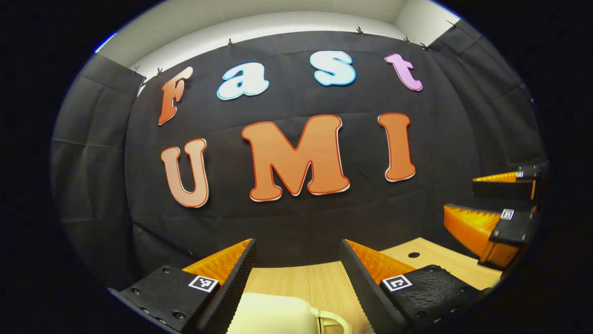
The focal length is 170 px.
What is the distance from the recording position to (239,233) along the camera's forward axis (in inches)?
15.22

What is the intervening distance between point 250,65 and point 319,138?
1.035ft

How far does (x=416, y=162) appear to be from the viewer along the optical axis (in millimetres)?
385

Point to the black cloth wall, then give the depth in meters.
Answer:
(298, 224), 0.387 meters

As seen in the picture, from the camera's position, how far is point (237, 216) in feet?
1.267

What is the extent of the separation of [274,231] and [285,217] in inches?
2.08

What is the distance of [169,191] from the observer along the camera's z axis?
38.8 centimetres

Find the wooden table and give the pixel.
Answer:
(324, 281)

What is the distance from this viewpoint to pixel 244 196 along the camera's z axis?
38.5 centimetres

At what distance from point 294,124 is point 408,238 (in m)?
0.500

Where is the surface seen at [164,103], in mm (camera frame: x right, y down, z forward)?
(-441, -244, 386)

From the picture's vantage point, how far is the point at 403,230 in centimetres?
38.5

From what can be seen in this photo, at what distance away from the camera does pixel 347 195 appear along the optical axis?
0.385m

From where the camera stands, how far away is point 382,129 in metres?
0.382

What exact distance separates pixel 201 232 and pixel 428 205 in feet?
2.246

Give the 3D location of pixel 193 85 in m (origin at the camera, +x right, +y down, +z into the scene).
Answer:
(-0.319, -0.288, 0.385)

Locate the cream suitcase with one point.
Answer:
(272, 320)
